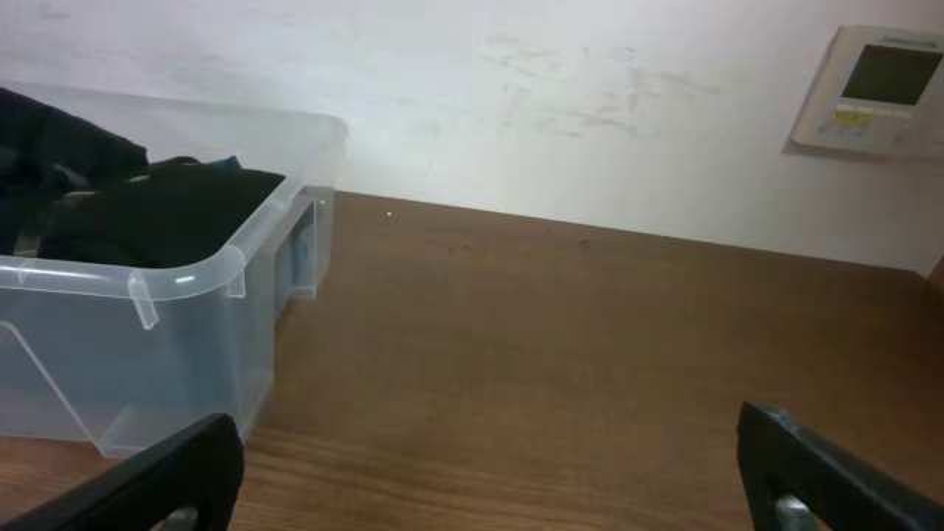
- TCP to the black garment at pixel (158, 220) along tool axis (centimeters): 17.5
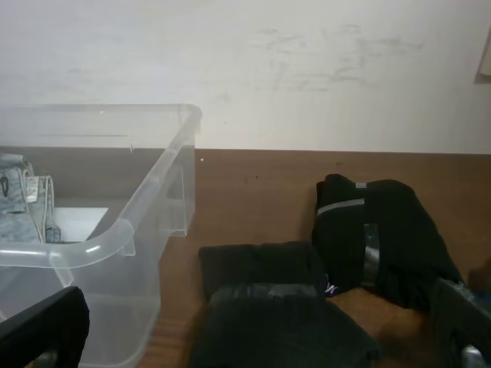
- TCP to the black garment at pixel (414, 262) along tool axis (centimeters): 16.6
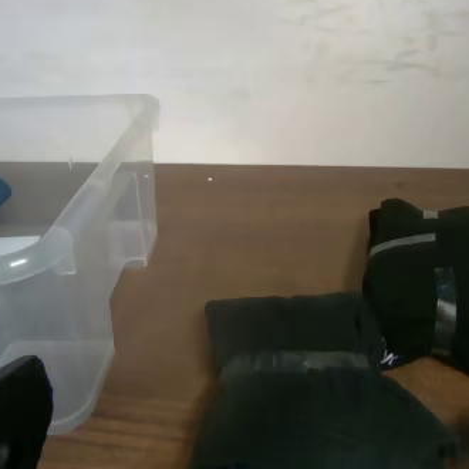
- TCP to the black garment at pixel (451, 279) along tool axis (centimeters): 19.8
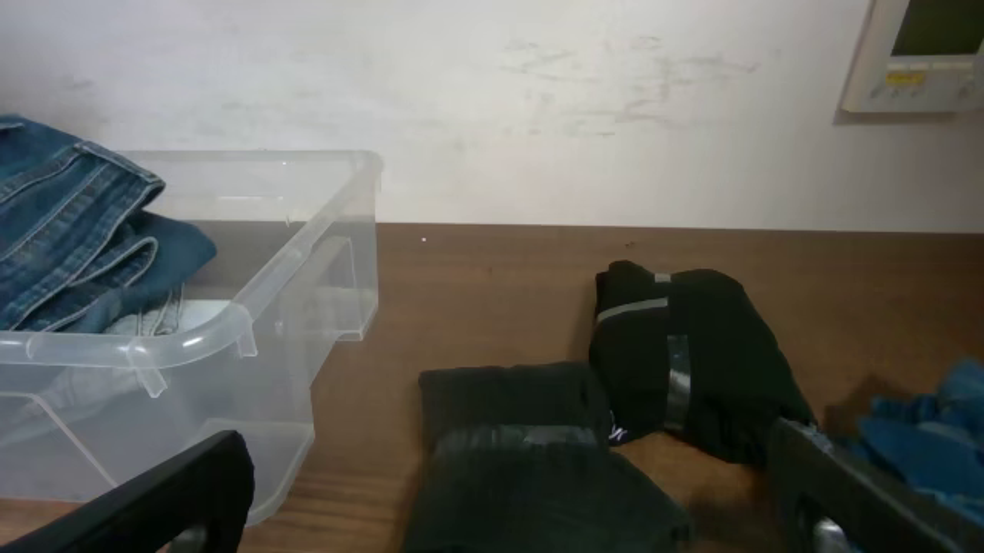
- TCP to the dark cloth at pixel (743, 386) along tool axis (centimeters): 17.0
